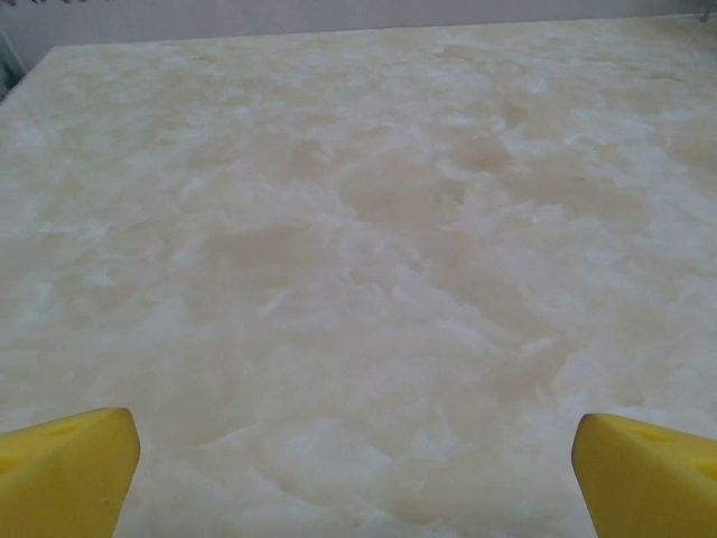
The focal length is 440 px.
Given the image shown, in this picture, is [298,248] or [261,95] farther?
[261,95]

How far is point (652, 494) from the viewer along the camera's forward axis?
7.1cm

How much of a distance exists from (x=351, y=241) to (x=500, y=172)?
0.341ft

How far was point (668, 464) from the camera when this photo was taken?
0.226 feet

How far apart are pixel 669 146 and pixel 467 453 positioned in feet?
0.79

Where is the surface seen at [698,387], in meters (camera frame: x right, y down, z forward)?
(0.137, 0.045, 0.171)

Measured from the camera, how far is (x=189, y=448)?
0.16 m

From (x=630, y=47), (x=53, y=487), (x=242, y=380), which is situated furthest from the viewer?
(x=630, y=47)

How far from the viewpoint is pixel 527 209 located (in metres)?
0.24

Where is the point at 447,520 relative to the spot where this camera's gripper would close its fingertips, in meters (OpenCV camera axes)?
(0.031, 0.048, 0.051)

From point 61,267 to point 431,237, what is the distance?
19.2 cm

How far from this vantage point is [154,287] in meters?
0.21

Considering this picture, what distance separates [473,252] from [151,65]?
1.054ft

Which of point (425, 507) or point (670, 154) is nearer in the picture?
point (425, 507)

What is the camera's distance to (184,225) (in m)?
0.24

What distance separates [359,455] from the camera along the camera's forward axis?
0.16 meters

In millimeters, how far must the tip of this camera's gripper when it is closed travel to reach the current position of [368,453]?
74

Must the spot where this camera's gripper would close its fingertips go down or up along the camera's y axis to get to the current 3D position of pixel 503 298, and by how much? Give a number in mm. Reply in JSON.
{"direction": "up", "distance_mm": 22}

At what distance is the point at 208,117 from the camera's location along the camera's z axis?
1.030ft

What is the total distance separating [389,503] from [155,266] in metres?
0.16

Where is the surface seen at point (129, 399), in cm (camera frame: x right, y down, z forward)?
(-9.0, 5.1, 17.7)

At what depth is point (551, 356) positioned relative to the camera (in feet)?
0.60

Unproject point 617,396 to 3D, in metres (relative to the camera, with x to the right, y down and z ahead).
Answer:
(0.104, 0.048, 0.170)

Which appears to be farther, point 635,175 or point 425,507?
point 635,175

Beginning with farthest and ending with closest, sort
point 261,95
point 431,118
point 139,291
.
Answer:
point 261,95, point 431,118, point 139,291

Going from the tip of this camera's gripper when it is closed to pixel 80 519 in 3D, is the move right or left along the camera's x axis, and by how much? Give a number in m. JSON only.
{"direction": "left", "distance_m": 0.049}

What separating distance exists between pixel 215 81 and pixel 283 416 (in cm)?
28.5
